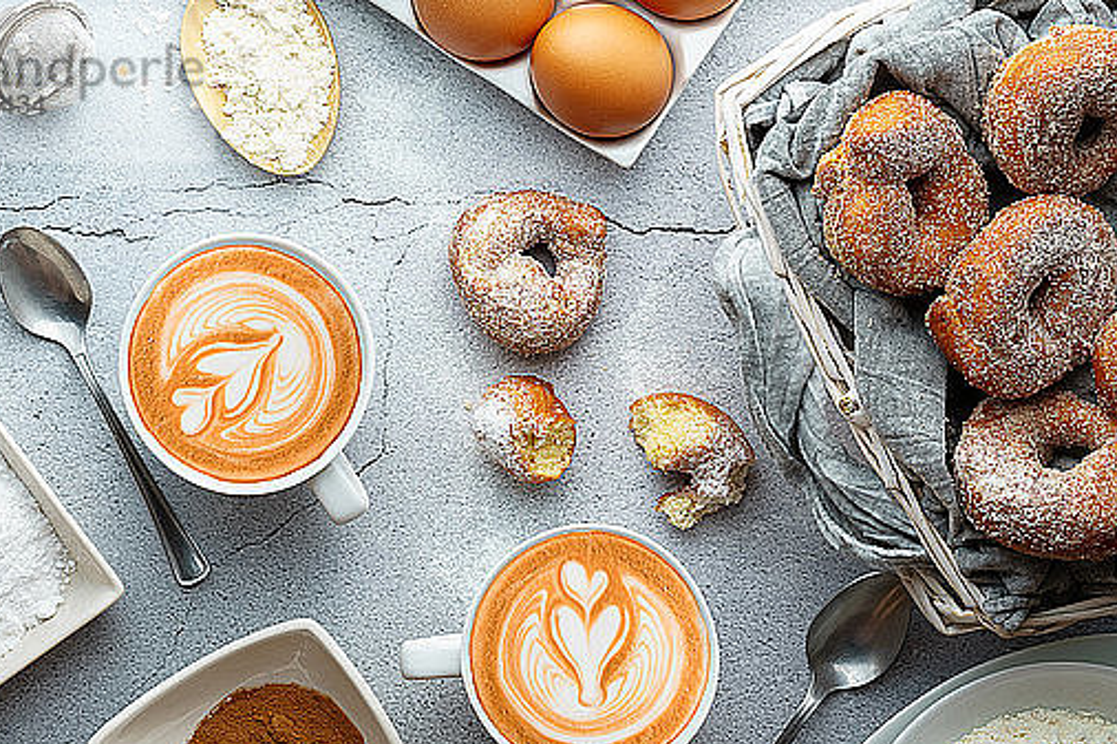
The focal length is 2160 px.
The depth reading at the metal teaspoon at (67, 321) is 835 mm.
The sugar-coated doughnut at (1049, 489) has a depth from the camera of 721 mm.
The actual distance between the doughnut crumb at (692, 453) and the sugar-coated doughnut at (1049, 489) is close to 154 mm.
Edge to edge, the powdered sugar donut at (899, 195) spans 67 mm.
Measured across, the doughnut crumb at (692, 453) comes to 34 mm.
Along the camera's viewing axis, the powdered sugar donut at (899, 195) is 718 mm out.
